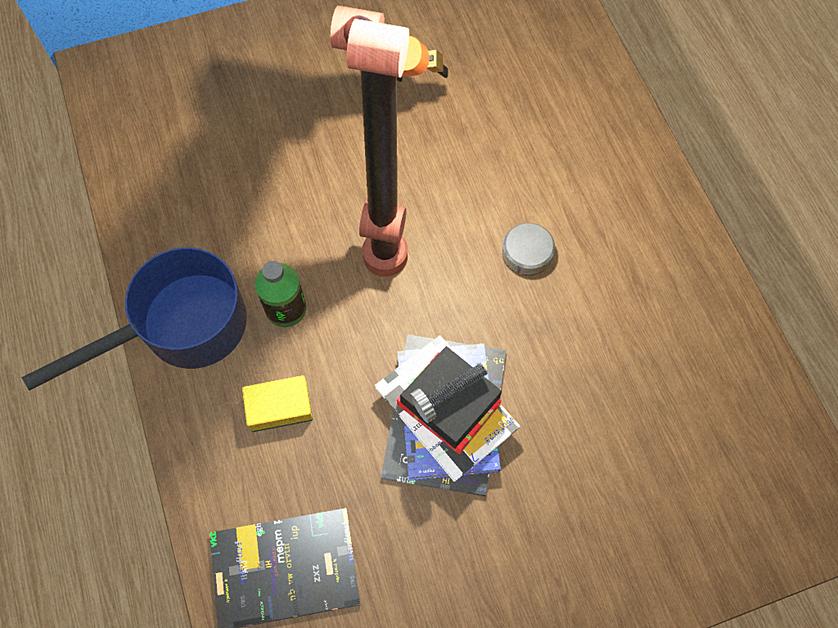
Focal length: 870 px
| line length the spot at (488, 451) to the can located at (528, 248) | 0.35 m |
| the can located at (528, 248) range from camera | 1.42 m |
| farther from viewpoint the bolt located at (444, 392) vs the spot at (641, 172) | the spot at (641, 172) |
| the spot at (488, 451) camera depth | 1.28 m |
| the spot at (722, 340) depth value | 1.40 m |
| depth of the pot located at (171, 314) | 1.41 m |
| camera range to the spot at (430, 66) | 1.35 m |
